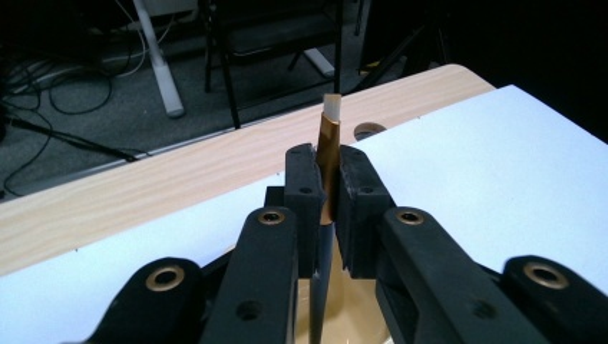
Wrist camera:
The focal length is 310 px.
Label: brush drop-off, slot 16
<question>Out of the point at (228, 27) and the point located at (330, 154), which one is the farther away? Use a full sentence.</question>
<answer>As for the point at (228, 27) and the point located at (330, 154), the farther away is the point at (228, 27).</answer>
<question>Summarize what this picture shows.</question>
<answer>A black two-fingered gripper holds a slim brush-like tool with a gold-coloured metal section upright over a table with a white surface, with chair legs and cables in the background.</answer>
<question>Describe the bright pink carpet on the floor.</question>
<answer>The carpet isn't pink; it looks dark grey.</answer>
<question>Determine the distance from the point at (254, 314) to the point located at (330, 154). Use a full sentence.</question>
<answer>The real-world distance between the point at (254, 314) and the point located at (330, 154) is approximately 0.059 m.</answer>
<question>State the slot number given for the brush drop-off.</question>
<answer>Slot 16</answer>
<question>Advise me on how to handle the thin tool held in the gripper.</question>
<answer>Hold it gently but firmly by its shaft and avoid pressing on or bending the pale tip.</answer>
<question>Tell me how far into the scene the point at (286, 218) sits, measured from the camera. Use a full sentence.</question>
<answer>The camera depth at the point at (286, 218) is 0.074 m.</answer>
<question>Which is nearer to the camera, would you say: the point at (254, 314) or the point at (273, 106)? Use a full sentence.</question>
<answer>Comparing the point at (254, 314) with the point at (273, 106), the nearer to the camera is the point at (254, 314).</answer>
